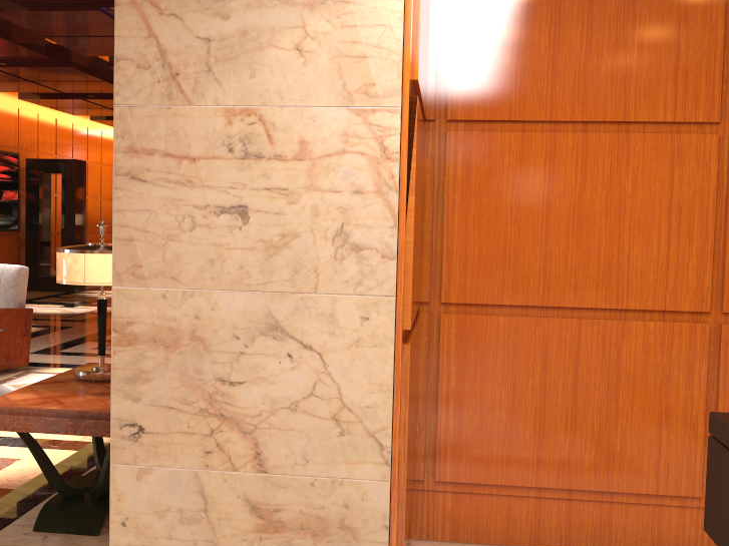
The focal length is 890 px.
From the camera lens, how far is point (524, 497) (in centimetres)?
398

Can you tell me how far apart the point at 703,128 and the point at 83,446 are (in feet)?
13.0

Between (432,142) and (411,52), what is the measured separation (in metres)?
1.09

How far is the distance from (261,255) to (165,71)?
2.21ft

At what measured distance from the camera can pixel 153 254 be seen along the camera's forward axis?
2.89 meters

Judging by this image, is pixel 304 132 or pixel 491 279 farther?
pixel 491 279

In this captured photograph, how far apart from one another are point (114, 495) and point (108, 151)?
19091 mm

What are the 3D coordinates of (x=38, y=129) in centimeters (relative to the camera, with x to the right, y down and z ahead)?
(-643, -283, 1728)

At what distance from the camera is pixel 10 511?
13.8ft

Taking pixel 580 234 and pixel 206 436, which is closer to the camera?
pixel 206 436

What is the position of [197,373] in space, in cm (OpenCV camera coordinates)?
(-55, 33, 290)

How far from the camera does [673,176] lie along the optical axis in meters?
3.81

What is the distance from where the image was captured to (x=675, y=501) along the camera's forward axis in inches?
154

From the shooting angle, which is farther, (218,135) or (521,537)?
(521,537)

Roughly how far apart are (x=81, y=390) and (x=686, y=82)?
3042 millimetres

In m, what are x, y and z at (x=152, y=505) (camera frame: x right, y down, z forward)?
(-0.71, 0.78, 2.94)

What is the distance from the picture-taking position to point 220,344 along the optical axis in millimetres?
2890

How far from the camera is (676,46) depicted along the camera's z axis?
12.4 feet

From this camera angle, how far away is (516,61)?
3849 mm

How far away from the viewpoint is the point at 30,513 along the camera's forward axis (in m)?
4.20

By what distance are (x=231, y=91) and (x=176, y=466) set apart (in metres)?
1.24
